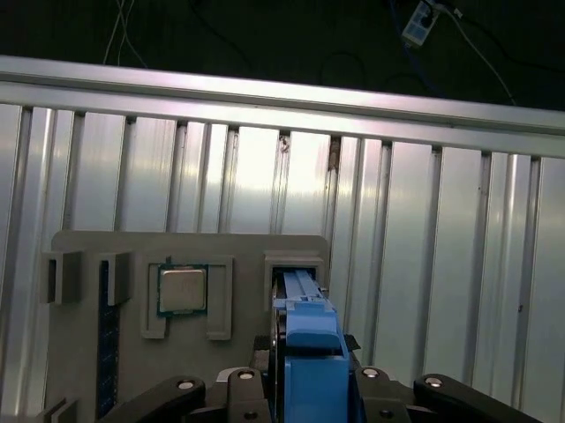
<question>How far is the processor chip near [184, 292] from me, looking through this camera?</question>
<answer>251 mm</answer>
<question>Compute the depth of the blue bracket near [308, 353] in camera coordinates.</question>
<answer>121 mm</answer>
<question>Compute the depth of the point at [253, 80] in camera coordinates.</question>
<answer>272 mm</answer>
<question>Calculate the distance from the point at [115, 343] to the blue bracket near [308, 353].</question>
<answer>192 mm</answer>
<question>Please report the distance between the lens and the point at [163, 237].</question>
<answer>258 mm</answer>
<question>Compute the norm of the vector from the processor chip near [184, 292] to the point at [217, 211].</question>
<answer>65 mm</answer>
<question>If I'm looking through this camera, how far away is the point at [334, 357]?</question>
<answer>120 mm</answer>
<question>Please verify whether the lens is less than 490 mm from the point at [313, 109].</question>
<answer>Yes</answer>
